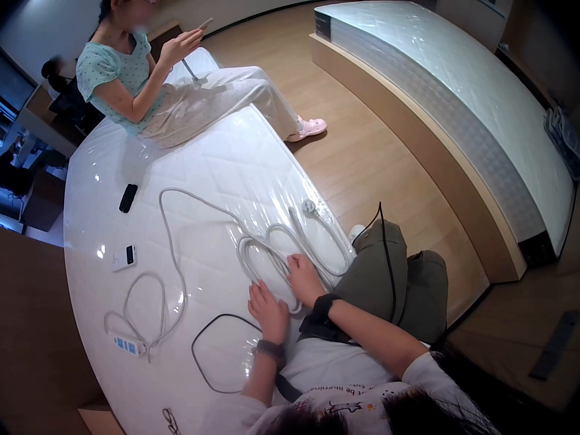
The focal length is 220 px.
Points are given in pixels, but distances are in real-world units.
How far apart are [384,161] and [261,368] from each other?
1.095 metres

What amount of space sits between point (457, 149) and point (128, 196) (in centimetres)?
137.4

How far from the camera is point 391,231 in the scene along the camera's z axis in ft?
1.587

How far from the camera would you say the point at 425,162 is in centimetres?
98.5

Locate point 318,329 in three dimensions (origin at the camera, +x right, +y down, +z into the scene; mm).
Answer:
(59, 224, 403)

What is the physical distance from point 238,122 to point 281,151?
0.676 ft

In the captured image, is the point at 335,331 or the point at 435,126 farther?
the point at 435,126

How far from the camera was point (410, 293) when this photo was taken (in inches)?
18.48

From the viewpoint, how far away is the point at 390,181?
1.052 meters

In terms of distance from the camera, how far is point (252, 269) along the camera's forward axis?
0.533m

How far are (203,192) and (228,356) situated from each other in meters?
0.474

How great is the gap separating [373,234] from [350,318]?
225mm

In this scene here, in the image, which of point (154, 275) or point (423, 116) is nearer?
point (154, 275)

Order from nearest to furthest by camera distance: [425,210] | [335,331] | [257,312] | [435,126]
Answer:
[335,331], [257,312], [435,126], [425,210]

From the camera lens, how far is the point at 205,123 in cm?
68.5

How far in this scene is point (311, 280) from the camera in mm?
463

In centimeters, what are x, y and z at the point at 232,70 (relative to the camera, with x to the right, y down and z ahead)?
(-22.6, -60.9, 74.9)

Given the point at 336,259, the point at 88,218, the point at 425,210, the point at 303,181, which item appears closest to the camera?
the point at 336,259

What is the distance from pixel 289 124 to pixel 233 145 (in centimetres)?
45.9

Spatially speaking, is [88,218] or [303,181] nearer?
[303,181]

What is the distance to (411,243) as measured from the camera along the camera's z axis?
951 mm

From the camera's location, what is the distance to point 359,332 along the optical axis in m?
0.342

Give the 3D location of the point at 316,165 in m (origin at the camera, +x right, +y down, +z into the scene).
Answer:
(0.141, -0.280, 1.164)
